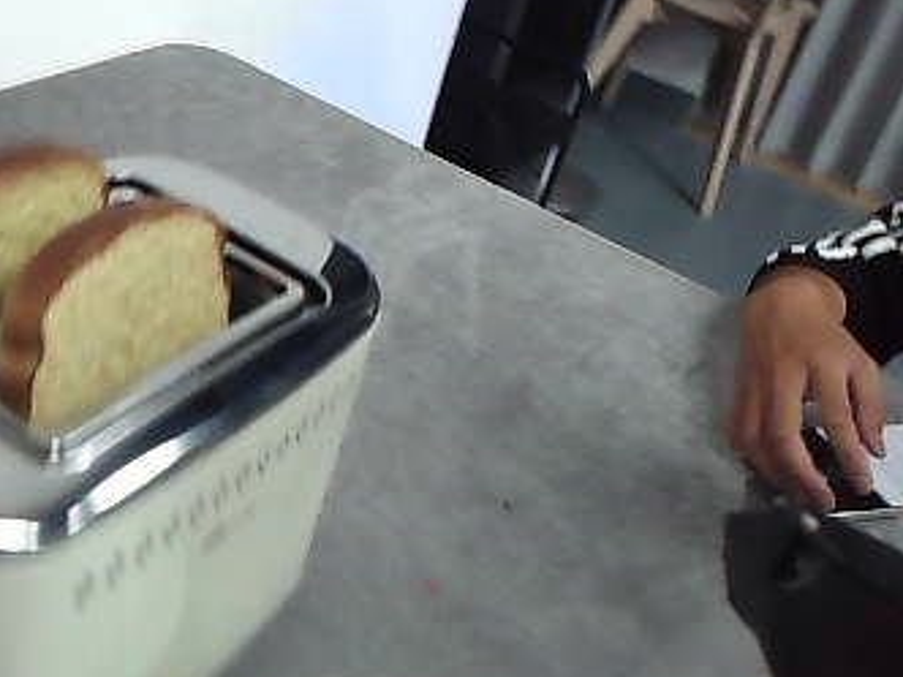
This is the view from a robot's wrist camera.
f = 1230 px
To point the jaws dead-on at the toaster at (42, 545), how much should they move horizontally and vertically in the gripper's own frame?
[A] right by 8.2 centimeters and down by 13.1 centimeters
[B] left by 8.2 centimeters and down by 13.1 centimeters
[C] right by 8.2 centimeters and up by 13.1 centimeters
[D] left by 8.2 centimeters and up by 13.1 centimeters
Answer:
[B]
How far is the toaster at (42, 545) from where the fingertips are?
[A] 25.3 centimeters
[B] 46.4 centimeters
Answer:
[A]
